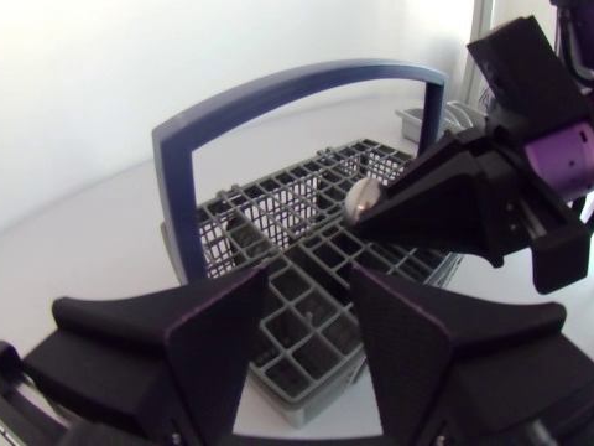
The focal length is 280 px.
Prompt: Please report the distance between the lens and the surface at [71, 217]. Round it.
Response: 37 centimeters

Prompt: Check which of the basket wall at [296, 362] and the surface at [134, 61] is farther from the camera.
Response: the surface at [134, 61]

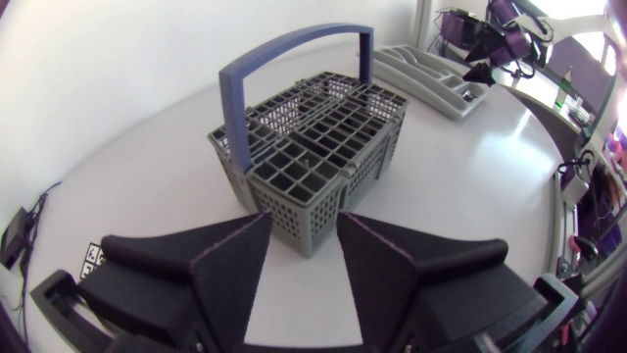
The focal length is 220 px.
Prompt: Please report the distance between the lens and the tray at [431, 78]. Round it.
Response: 50 centimeters

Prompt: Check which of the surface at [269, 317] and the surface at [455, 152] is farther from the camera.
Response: the surface at [455, 152]

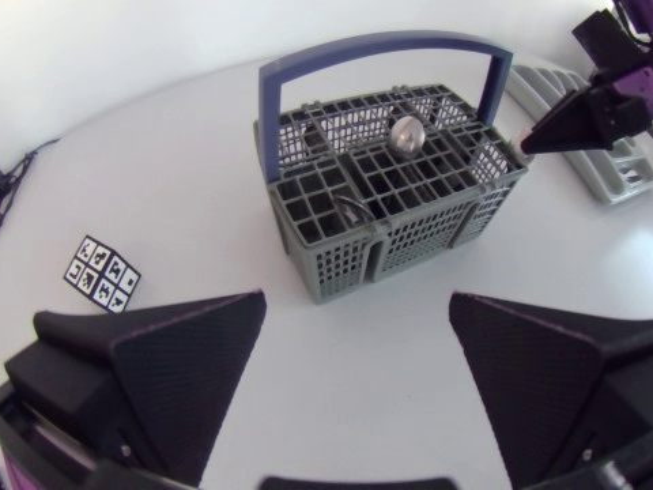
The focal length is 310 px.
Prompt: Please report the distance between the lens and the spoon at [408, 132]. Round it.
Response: 22 centimeters

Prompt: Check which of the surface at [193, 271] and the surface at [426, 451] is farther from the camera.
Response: the surface at [193, 271]

